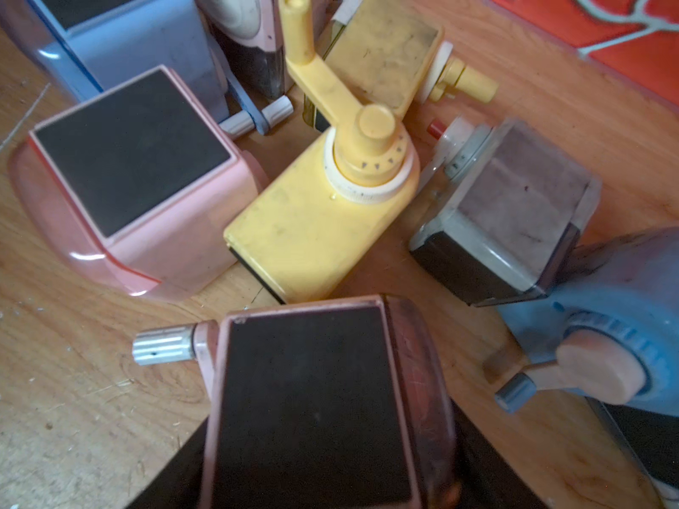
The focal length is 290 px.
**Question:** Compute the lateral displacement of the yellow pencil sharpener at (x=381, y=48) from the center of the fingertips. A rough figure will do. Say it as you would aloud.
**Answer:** one inch right

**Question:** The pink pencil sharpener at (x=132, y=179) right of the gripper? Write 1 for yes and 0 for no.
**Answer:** 0

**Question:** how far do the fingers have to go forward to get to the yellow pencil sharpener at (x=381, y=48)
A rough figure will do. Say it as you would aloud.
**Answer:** five inches

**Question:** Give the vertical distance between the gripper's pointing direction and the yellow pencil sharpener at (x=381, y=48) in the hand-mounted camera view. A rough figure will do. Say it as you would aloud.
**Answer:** four inches up

